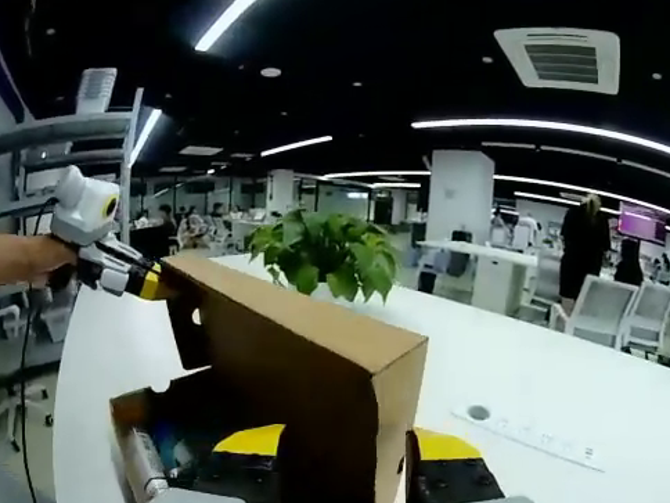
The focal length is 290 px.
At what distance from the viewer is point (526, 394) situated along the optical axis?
1.372ft

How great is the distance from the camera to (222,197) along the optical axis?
6.288 metres

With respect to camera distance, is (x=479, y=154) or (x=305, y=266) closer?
(x=305, y=266)

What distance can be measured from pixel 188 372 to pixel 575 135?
527.6 centimetres

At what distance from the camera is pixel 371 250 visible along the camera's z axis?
64.6cm

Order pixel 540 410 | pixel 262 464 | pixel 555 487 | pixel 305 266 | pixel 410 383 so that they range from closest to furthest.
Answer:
pixel 262 464
pixel 410 383
pixel 555 487
pixel 540 410
pixel 305 266

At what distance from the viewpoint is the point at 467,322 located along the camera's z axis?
803mm

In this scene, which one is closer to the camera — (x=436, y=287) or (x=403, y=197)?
(x=436, y=287)

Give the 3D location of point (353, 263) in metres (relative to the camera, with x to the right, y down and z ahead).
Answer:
(0.042, 0.028, 0.656)

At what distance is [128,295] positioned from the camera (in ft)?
2.891

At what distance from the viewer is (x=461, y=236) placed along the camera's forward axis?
500.3 centimetres

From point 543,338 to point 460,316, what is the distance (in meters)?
0.282

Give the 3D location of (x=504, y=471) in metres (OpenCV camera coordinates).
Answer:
(0.220, 0.275, 0.249)

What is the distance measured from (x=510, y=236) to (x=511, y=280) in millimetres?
2736

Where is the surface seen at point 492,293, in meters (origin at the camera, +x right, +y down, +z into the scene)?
(1.656, 0.398, 2.758)

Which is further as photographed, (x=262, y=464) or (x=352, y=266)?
(x=352, y=266)

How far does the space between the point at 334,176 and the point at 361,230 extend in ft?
18.450

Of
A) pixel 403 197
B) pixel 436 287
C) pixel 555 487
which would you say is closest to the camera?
pixel 555 487

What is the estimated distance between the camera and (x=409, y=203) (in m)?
5.788

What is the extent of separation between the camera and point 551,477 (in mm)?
215

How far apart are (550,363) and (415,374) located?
670 millimetres

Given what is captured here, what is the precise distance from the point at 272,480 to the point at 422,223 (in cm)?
590.5

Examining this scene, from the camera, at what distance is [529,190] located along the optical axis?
208.29 inches
